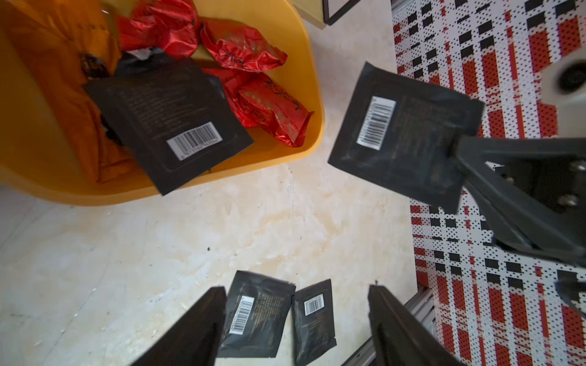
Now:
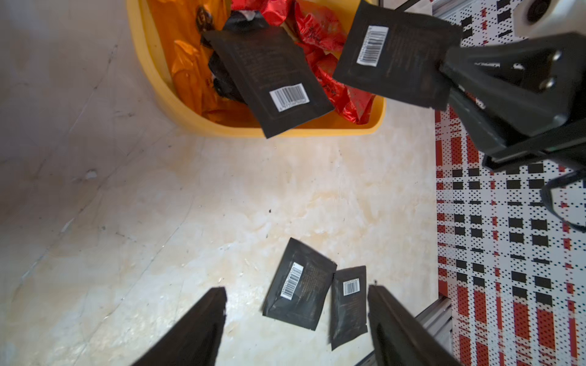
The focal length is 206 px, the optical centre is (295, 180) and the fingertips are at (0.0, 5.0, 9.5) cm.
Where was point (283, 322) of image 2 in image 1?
[236, 358]
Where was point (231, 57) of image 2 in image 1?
[118, 109]
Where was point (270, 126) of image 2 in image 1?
[167, 180]
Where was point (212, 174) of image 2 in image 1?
[131, 225]
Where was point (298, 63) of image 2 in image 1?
[208, 99]
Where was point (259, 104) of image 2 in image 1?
[153, 158]
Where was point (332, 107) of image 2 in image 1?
[252, 139]
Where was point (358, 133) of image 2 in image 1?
[295, 158]
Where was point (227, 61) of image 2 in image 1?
[109, 116]
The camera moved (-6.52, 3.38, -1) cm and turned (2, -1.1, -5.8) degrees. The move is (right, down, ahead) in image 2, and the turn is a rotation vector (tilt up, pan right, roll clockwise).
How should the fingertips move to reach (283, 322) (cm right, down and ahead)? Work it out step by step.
Same point in image 1: (236, 358)
Lens distortion: small
Corrected for the turn = (236, 358) rotated by (-2, 1.1, 5.8) degrees = (220, 363)
Parallax in x = 220 - 283 = -63 px
Pixels from centre = 220 - 295 = -75 px
Depth = (focal length * move right - pixels from centre * move ahead) / parallax = (206 * (-6.52) - (-75) * (-1)) / (-63) = (-1343.12 - 75) / (-63) = -1418.12 / (-63) = 22.5 cm
Right of the camera: about -1.3 cm
Down from the camera: about 14.5 cm
Offset = (right, down, depth) - fingertips = (-1.3, 14.5, 22.5) - (0.0, 5.0, 9.5) = (-1.3, 9.5, 13.0) cm
If I closed now, would that point be between the fingertips? no
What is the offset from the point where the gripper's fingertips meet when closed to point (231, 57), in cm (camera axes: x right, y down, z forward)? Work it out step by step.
Same point in image 1: (118, 109)
Lens distortion: small
Corrected for the turn = (118, 109) rotated by (-2, 1.1, 5.8) degrees = (134, 101)
Parallax in x = 134 - 231 = -97 px
Pixels from centre = 134 - 295 = -161 px
Depth = (focal length * move right - pixels from centre * move ahead) / parallax = (206 * (-6.52) - (-161) * (-1)) / (-97) = (-1343.12 - 161) / (-97) = -1504.12 / (-97) = 15.5 cm
Right of the camera: about -4.8 cm
Down from the camera: about -8.7 cm
Offset = (right, down, depth) - fingertips = (-4.8, -8.7, 15.5) - (0.0, 5.0, 9.5) = (-4.8, -13.7, 6.0) cm
If I closed now, would that point be between the fingertips? no
